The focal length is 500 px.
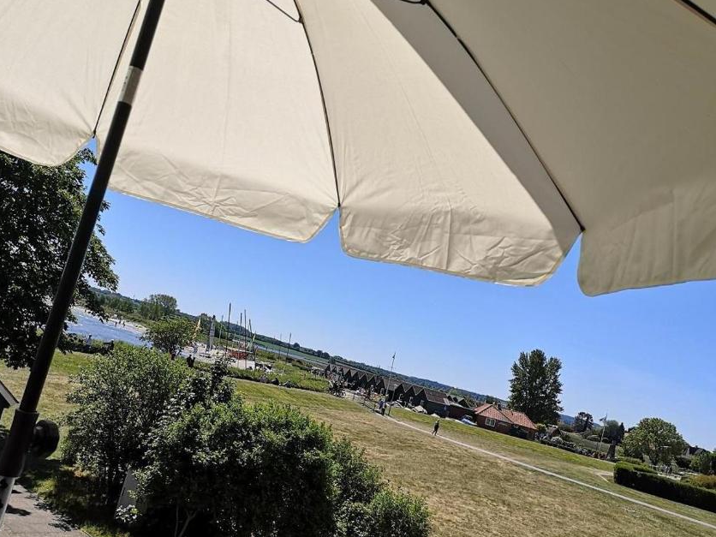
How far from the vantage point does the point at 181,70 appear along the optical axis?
2402 millimetres

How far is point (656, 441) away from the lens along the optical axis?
60.6 m

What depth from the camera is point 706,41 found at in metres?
1.21

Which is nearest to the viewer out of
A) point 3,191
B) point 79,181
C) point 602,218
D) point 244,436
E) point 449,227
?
point 602,218

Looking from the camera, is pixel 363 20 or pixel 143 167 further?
pixel 143 167

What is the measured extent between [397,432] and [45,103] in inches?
1284

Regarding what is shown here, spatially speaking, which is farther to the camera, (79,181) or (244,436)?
(79,181)

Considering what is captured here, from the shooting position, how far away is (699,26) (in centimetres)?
121

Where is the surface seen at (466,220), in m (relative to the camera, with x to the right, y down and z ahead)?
(0.47, -0.21, 2.20)

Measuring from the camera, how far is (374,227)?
2.31 m

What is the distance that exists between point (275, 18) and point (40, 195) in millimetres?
11908

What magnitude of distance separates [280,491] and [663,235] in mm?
7695

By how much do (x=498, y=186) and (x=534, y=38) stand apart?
0.69 m

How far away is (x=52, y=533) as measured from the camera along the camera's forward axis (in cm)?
801

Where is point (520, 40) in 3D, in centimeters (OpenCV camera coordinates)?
(50, -70, 156)

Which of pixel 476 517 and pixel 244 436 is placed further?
pixel 476 517

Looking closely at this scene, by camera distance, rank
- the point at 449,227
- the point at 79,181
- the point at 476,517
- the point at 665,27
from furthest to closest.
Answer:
the point at 476,517 > the point at 79,181 > the point at 449,227 > the point at 665,27

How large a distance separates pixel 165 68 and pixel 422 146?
1.32 m

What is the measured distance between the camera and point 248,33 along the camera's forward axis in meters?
2.35

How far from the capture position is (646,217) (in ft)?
5.07

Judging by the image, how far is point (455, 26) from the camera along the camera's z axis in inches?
69.2

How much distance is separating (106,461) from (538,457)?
117ft

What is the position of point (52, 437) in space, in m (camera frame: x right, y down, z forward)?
(-0.90, 0.50, 1.42)
